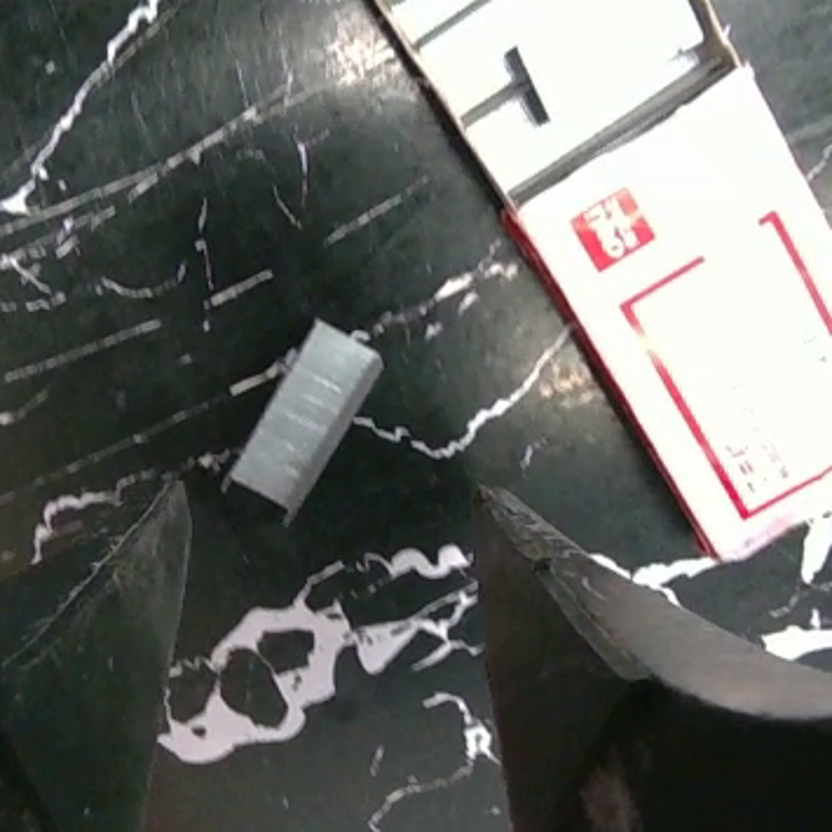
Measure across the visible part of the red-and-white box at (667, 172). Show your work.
Real span: about 3.9 cm
Edges: (533, 254), (770, 111)
Span in pixels = sqrt((770 - 533)^2 + (254 - 111)^2) = 277 px
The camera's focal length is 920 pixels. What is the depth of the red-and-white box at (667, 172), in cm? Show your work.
Depth = focal length * real span / span in pixels = 920 * 3.9 / 277 = 13.0 cm
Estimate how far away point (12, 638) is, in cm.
8.5
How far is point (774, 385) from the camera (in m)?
0.141
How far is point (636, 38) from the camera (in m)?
0.131
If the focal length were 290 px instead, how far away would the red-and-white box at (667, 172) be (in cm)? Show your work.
Depth = focal length * real span / span in pixels = 290 * 3.9 / 277 = 4.1 cm
